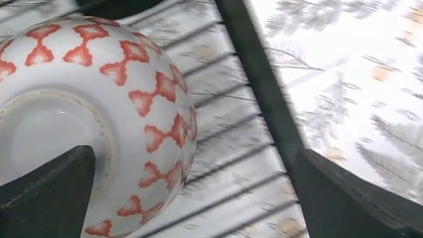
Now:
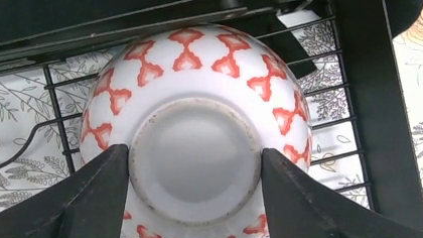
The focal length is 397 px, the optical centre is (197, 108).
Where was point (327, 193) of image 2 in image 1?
on the gripper
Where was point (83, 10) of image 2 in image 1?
out of view
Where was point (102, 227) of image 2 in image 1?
on the gripper
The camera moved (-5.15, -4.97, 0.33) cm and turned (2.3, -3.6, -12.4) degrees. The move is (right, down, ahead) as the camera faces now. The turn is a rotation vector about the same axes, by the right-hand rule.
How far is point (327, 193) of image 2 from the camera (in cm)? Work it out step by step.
Same point in image 1: it moves with the camera, so can't triangulate
Depth ≈ 9.8 cm
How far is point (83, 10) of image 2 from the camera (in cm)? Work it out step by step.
Same point in image 1: out of view, so can't triangulate
Depth ≈ 19.4 cm
